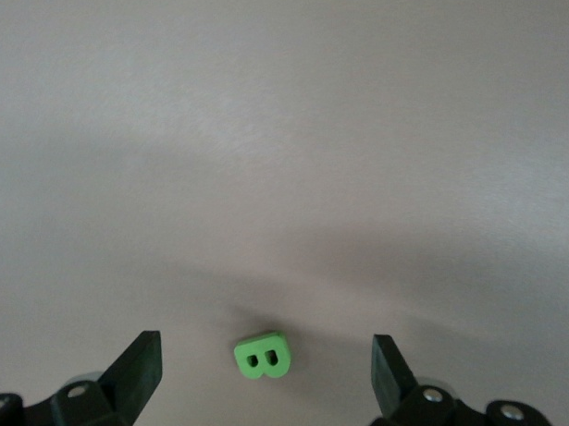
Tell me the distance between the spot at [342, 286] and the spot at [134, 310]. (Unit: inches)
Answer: 5.2 inches
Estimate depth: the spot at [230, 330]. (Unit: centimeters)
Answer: 22.2 centimeters
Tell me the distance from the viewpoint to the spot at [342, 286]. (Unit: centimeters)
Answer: 21.0 centimeters
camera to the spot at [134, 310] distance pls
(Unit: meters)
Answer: 0.228 meters
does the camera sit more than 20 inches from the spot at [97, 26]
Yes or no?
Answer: No
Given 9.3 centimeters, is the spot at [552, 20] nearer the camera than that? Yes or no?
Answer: No
